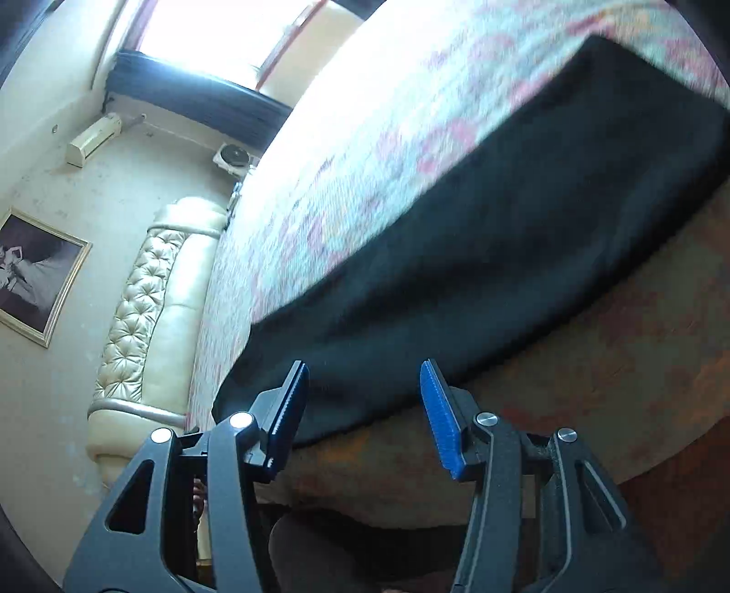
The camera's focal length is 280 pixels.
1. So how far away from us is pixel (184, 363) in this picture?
124.5 cm.
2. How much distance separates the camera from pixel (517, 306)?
14.1 cm.
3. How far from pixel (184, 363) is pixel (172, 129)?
303.8 cm.
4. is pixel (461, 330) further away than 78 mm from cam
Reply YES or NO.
YES.
